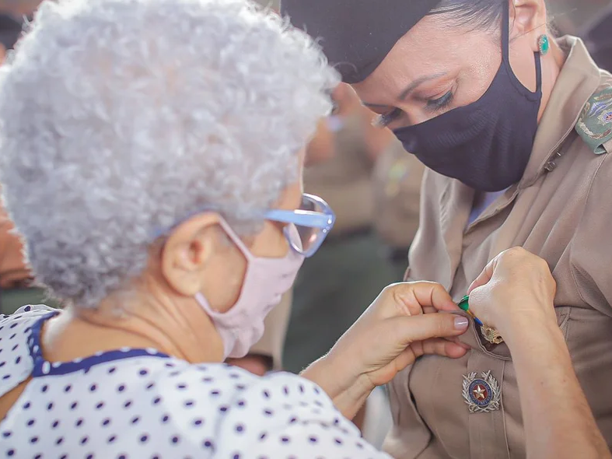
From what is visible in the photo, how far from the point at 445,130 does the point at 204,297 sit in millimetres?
668

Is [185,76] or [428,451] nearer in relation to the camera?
[185,76]

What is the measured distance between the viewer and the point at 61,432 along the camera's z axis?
1.07m

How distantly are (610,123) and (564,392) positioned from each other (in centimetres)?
53

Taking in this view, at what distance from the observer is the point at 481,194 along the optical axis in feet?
6.05

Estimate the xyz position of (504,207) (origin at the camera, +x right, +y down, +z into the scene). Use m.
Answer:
(0.43, -0.05, 1.66)

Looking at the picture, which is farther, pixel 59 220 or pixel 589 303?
pixel 589 303

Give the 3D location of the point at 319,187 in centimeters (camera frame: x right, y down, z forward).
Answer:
(10, -30, 556)

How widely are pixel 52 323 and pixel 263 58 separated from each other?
1.83 ft

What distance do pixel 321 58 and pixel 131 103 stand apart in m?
0.37

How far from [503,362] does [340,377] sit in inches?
13.6

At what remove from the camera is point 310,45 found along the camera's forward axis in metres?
1.29

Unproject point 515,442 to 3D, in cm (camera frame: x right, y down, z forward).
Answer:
(40, 41, 148)

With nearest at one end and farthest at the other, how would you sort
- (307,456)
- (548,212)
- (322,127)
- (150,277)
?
(307,456) < (150,277) < (548,212) < (322,127)

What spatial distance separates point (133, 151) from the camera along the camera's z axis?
108 cm

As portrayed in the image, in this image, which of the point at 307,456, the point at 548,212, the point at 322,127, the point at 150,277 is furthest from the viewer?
the point at 322,127

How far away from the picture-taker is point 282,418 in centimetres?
105

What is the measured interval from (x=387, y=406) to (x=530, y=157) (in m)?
2.69

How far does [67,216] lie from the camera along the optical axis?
1.14 metres

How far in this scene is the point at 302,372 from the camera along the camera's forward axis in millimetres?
1745

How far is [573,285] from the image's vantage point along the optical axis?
140cm

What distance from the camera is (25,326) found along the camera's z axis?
132cm

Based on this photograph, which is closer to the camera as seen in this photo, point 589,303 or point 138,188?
point 138,188
